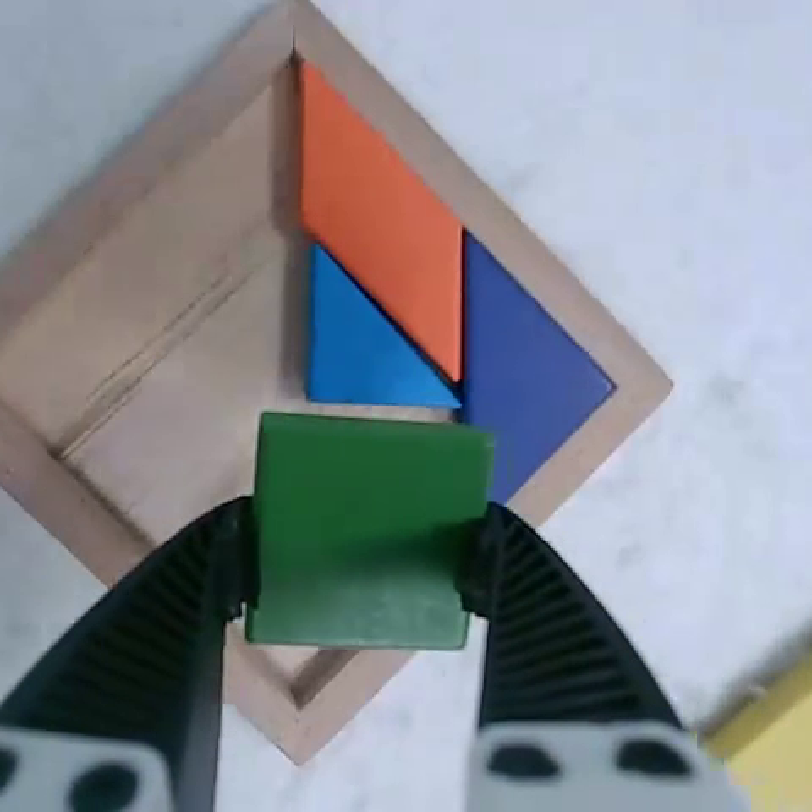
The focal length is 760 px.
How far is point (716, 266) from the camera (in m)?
0.168
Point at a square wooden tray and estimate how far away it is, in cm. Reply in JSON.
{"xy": [100, 207], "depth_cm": 15.5}
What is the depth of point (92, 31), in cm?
15.6
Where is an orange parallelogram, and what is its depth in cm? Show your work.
Pixel: (379, 210)
Edges: (339, 260), (421, 180)
Size in pixels = sqrt((421 - 339)^2 + (260 - 180)^2) = 115 px
True size ≈ 2.3 cm
Depth = focal length * true size / size in pixels = 760 * 2.3 / 115 = 15.2 cm
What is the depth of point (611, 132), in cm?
16.4
